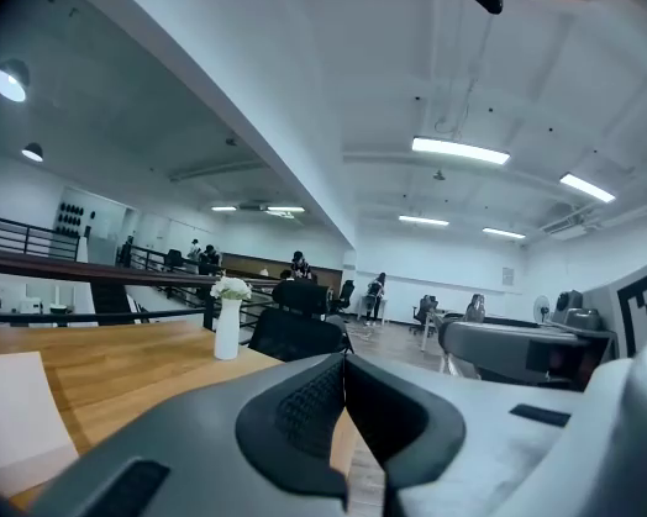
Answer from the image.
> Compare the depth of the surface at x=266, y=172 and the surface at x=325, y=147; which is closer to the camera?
The surface at x=325, y=147.
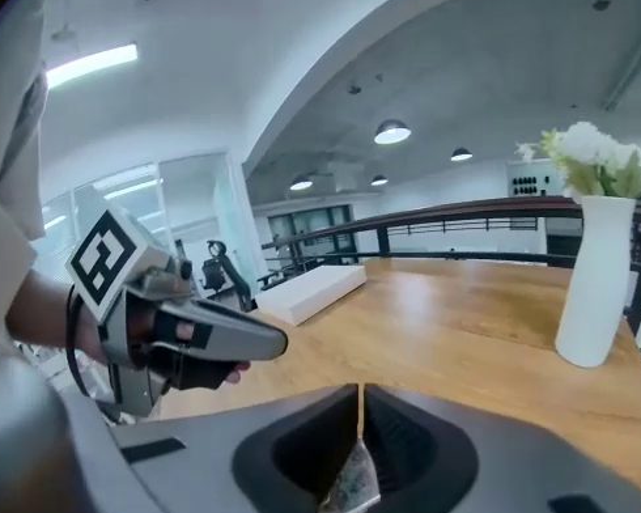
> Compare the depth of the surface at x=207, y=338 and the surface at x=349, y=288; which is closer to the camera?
The surface at x=207, y=338.
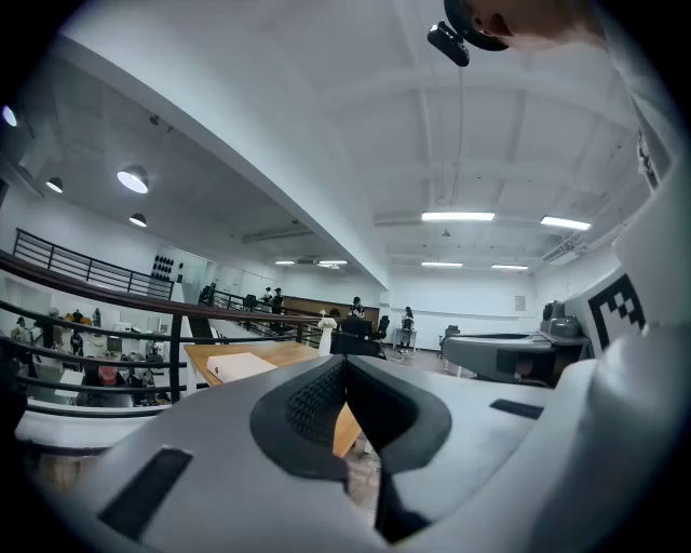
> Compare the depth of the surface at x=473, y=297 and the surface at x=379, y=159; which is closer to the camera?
The surface at x=379, y=159.
